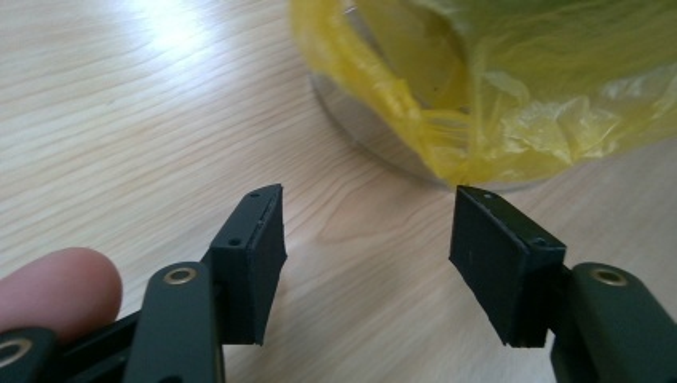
In camera coordinates, the point at (35, 187) has a depth of 5.1 inches.
In this image, the depth of the point at (43, 241) is roughly 4.7 inches.
Out of the point at (227, 177) and the point at (497, 206), the one further from the camera is the point at (227, 177).
Of the point at (163, 19) and the point at (262, 361), the shallower in depth is the point at (262, 361).
The z-distance from the camera to the point at (37, 106) is 5.7 inches.
